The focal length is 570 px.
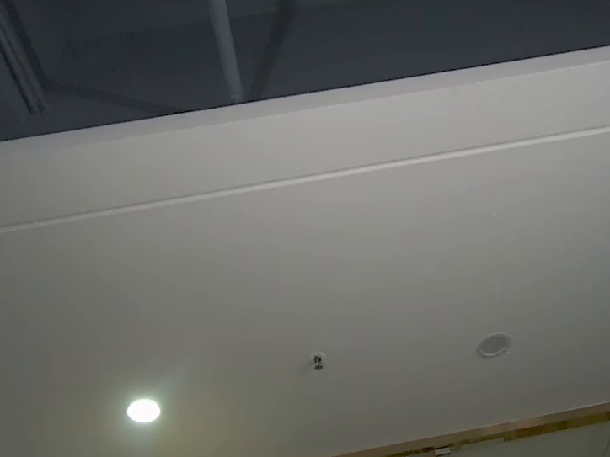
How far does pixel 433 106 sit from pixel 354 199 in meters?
0.347

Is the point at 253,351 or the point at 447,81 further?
the point at 253,351

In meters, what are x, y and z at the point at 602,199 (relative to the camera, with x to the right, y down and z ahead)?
(0.987, -0.088, 1.814)

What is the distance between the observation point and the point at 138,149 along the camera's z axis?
5.099 ft

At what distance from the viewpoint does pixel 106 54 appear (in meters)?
2.164

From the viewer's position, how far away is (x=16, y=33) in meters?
1.835

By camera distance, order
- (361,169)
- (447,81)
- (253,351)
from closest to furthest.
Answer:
(447,81), (361,169), (253,351)

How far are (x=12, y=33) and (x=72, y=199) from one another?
0.545 m

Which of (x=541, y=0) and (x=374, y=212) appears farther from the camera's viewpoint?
(x=541, y=0)

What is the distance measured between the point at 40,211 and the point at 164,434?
1.077m

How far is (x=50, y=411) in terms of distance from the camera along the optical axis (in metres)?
2.149

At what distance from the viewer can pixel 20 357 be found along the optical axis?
1955 millimetres

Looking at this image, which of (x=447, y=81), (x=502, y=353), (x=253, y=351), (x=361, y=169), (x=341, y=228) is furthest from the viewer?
(x=502, y=353)

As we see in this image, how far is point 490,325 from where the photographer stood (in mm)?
2135

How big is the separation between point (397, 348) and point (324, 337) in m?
0.302

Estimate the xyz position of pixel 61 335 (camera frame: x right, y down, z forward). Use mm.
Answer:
(-791, 336, 1919)

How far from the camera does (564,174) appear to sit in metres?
1.741

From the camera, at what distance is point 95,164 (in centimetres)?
157.0

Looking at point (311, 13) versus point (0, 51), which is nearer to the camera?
point (0, 51)

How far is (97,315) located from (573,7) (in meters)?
1.949

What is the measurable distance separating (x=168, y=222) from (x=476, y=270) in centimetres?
103.7

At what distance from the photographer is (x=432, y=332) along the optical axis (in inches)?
83.60

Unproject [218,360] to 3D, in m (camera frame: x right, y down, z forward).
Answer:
(-0.307, 0.458, 2.082)
